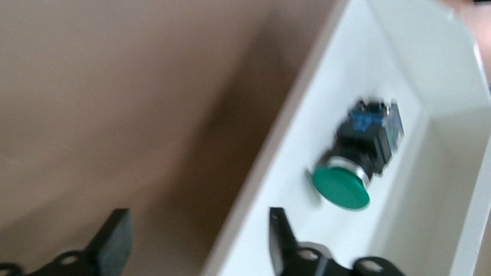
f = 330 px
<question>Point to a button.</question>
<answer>[353, 161]</answer>
